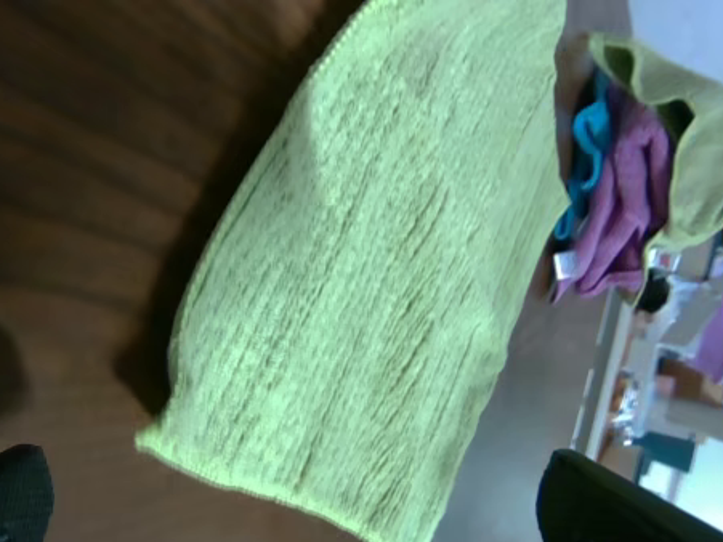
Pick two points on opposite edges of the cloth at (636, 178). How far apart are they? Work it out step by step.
True span ≈ 16.0 cm
Endpoints: (598, 292), (657, 116)
Apparent span = sqrt((657 - 598)^2 + (292 - 116)^2) = 186 px
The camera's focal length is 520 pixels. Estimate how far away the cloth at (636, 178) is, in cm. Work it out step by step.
Depth = focal length * true span / apparent span = 520 * 16.0 / 186 = 44.7 cm
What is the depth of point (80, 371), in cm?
11.9
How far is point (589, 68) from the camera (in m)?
0.430
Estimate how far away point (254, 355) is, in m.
0.162
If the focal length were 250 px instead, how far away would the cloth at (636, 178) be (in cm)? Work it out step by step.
Depth = focal length * true span / apparent span = 250 * 16.0 / 186 = 21.5 cm
